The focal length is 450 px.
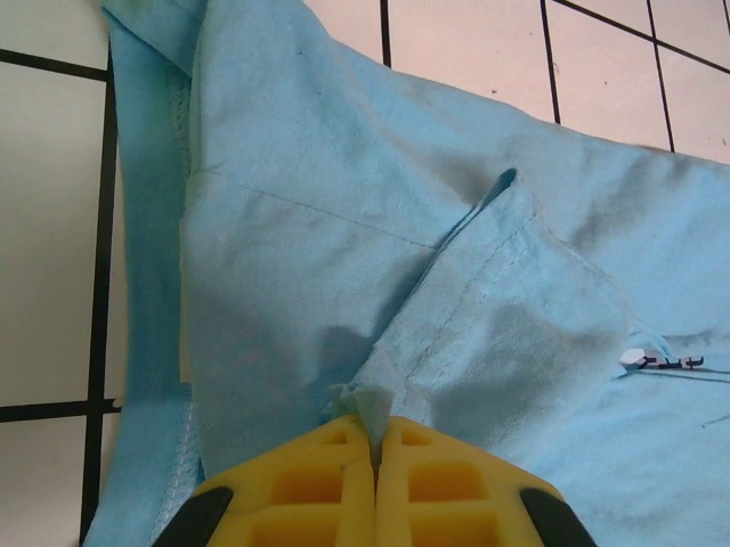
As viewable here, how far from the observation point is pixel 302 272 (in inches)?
5.57

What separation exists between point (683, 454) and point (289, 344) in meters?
0.216

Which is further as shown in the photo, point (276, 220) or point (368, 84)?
point (368, 84)

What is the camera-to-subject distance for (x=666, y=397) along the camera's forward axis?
8.79 inches

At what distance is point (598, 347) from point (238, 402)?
13.5 centimetres

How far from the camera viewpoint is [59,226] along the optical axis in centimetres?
12.7

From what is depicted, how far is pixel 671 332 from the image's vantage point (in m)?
0.236

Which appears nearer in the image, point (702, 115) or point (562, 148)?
point (562, 148)

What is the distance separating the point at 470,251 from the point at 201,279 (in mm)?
91

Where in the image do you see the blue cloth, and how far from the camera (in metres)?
(342,228), 0.150 metres

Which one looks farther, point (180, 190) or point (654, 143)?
point (654, 143)

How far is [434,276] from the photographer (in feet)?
0.509

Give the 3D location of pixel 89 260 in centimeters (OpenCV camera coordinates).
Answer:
(-7.9, -0.5, 12.9)

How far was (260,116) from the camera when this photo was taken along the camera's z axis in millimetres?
140

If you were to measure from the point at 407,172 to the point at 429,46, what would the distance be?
79 mm

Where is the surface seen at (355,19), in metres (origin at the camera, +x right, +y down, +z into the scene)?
(-0.003, -0.106, 0.185)

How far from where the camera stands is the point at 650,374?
21.9cm

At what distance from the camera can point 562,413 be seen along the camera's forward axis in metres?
0.159
